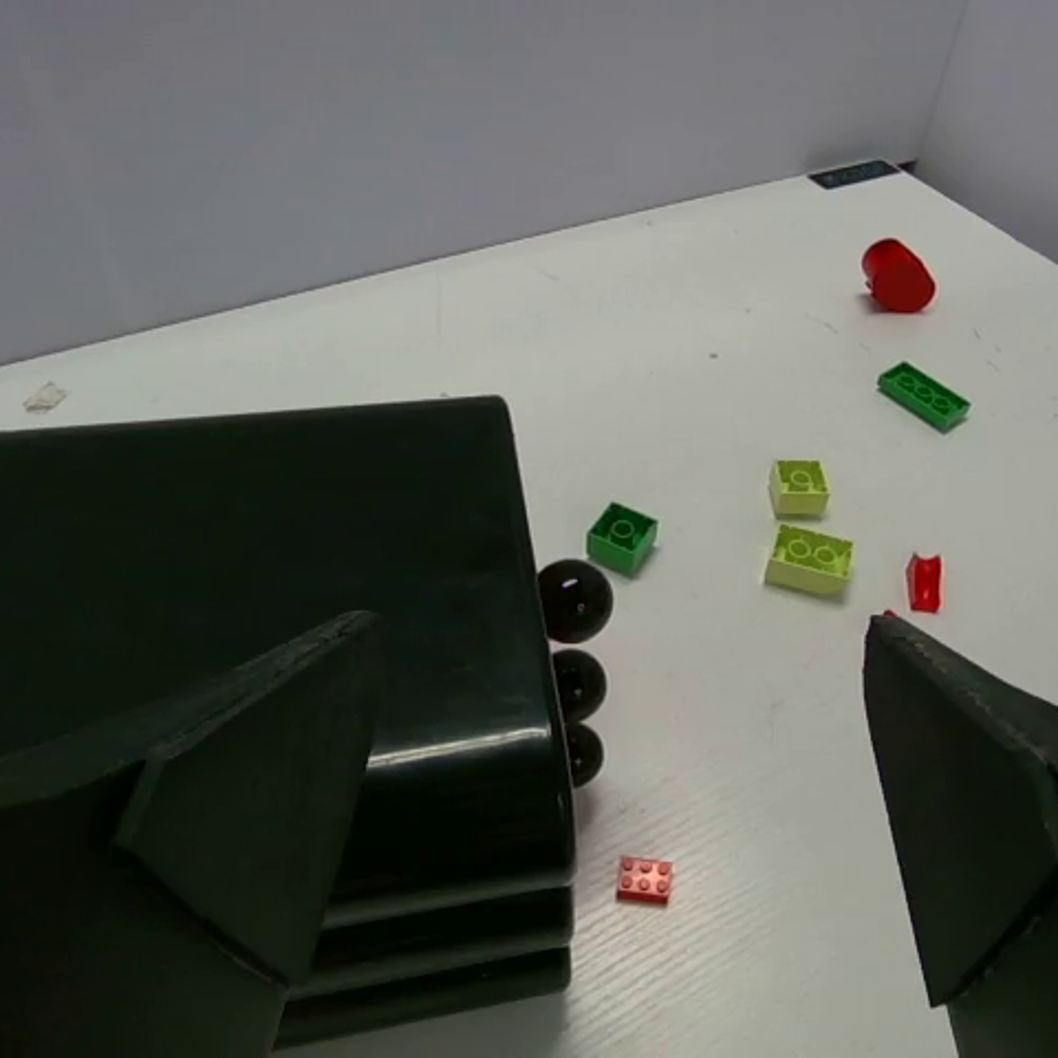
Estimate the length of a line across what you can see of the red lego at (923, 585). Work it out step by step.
Physical size: about 3.3 cm
Endpoints: (922, 611), (925, 558)
Size in pixels = sqrt((925 - 922)^2 + (611 - 558)^2) = 53 px
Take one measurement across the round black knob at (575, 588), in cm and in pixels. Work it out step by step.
Physical size: about 2.9 cm
Endpoints: (575, 560), (575, 642)
Size in pixels = 642 - 560 = 82 px
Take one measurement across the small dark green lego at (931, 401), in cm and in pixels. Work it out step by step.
Physical size: about 6.5 cm
Endpoints: (887, 372), (959, 419)
Size in pixels = sqrt((959 - 887)^2 + (419 - 372)^2) = 86 px
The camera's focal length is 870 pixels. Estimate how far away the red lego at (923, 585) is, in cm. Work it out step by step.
Depth = focal length * physical size / size in pixels = 870 * 3.3 / 53 = 54.2 cm
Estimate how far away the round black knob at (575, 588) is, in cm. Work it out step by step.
Depth = focal length * physical size / size in pixels = 870 * 2.9 / 82 = 30.8 cm
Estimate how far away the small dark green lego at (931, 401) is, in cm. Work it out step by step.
Depth = focal length * physical size / size in pixels = 870 * 6.5 / 86 = 65.8 cm
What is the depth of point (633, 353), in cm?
66.8
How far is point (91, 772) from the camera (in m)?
0.079
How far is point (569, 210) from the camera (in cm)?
77.8
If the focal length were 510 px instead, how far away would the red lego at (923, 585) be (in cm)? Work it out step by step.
Depth = focal length * physical size / size in pixels = 510 * 3.3 / 53 = 31.8 cm
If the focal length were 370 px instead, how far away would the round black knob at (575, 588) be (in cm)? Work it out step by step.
Depth = focal length * physical size / size in pixels = 370 * 2.9 / 82 = 13.1 cm
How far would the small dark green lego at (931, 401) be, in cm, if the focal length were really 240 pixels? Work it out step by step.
Depth = focal length * physical size / size in pixels = 240 * 6.5 / 86 = 18.1 cm
